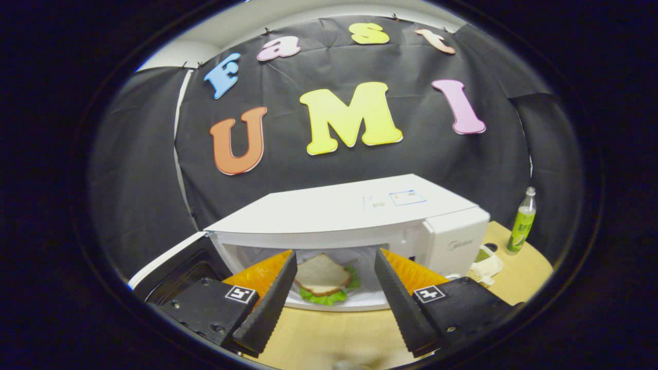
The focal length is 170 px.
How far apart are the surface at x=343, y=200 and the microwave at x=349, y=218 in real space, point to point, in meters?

0.094 m

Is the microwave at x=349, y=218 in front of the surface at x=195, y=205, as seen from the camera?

yes

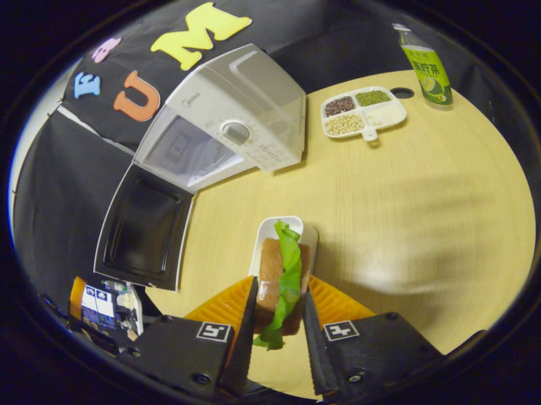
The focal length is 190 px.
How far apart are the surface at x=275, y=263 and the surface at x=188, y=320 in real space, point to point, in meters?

0.072 m

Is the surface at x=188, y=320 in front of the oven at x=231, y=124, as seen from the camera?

yes

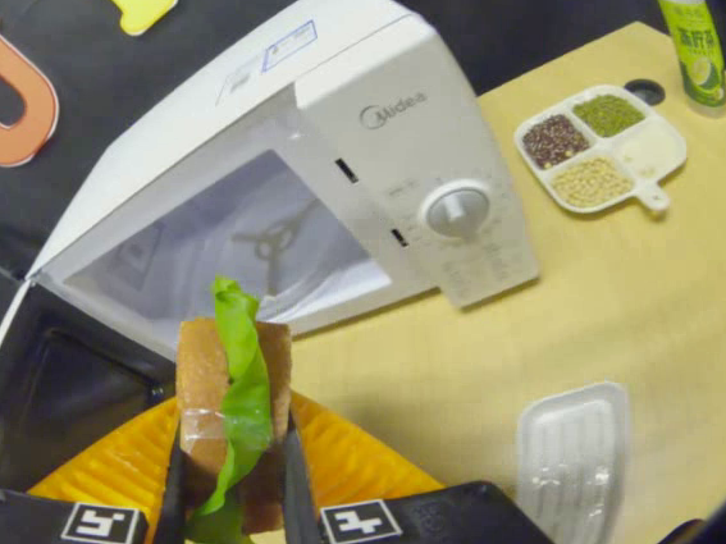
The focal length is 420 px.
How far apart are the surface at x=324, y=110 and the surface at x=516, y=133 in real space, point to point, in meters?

0.337 m

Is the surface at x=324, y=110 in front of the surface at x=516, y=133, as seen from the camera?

yes

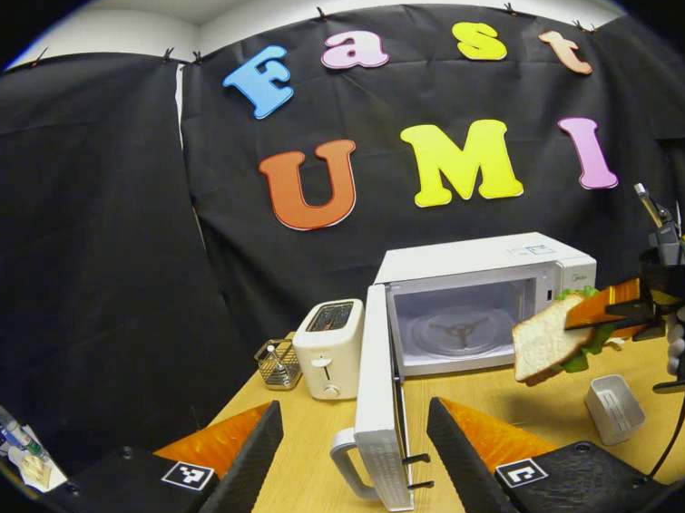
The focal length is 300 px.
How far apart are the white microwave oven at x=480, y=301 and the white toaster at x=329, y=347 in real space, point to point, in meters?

0.388 m

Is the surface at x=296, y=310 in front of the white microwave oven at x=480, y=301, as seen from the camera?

no

